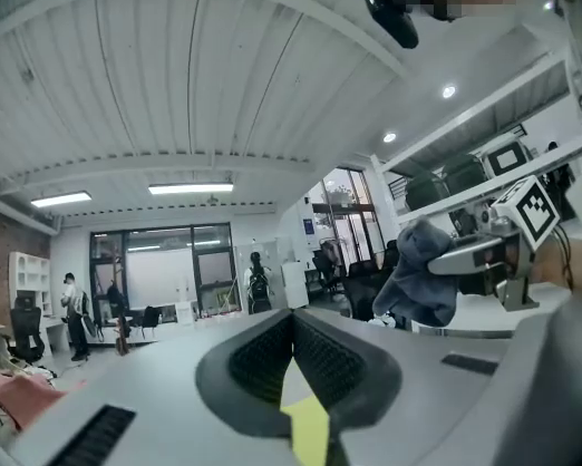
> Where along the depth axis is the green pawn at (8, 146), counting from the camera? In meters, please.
I can't answer that: there isn't a green pawn in the photo.
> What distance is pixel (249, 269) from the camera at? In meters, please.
2.87 m
